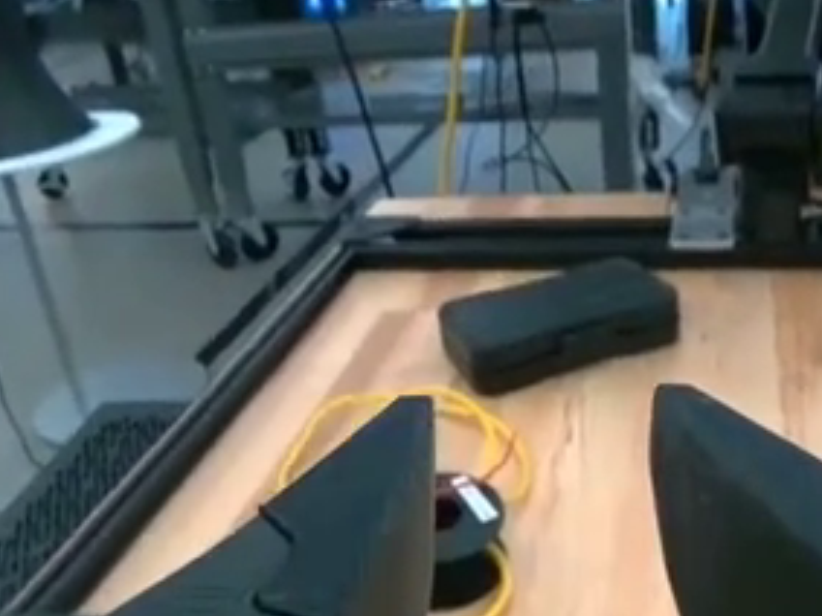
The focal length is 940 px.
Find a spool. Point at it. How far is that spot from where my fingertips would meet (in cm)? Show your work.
Where the fingertips would meet: pixel (539, 441), depth ~ 11.0 cm
Spool: pixel (466, 504), depth ~ 48.2 cm
Ahead = object depth - fingertip depth = 48.2 - 11.0 = 37.2 cm
Right of the fingertips ~ -0.3 cm
Down from the fingertips ~ 9.7 cm
Straight-line distance = sqrt(ahead**2 + right**2 + down**2) = sqrt(37.2**2 + (-0.3)**2 + 9.7**2) = 38.4 cm
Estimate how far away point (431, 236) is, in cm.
88.4
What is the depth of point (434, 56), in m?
2.373
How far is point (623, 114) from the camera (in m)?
2.391
